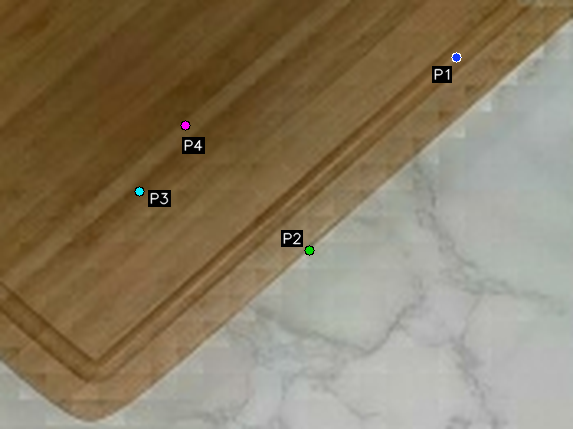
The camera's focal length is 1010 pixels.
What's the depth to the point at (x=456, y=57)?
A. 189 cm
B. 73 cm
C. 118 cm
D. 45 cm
D. 45 cm

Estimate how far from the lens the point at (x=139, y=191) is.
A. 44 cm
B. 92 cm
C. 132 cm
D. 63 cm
A. 44 cm

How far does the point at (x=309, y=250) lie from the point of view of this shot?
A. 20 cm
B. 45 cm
B. 45 cm

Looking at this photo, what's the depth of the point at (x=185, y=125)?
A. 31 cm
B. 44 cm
B. 44 cm

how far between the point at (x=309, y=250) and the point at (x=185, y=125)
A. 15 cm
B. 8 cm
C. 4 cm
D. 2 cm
B. 8 cm

